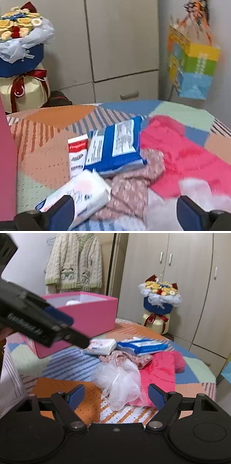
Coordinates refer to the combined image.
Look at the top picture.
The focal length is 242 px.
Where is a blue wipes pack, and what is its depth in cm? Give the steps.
Location: (118, 148)
Edges: (86, 157), (139, 141)
Size in the image = √((139 - 86)² + (157 - 141)²) = 55 px
True size ≈ 7.3 cm
Depth = focal length · true size / size in the image = 242 · 7.3 / 55 = 32.1 cm
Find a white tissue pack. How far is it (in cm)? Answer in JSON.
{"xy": [82, 193], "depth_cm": 25.5}
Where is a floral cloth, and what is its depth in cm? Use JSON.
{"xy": [130, 190], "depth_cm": 26.6}
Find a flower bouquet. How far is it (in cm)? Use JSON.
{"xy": [14, 41], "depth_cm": 61.0}
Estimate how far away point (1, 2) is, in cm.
73.5
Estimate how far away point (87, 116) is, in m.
0.49
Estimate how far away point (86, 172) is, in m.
0.28
